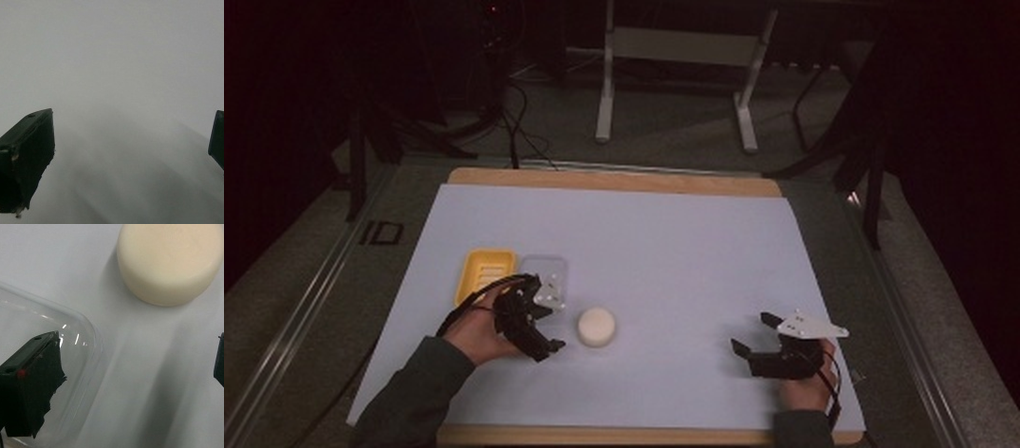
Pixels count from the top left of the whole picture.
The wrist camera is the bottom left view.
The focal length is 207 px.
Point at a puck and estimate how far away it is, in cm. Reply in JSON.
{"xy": [170, 262], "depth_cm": 11.5}
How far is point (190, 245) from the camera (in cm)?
11.6
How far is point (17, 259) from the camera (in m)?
0.17
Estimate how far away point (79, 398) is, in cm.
14.5
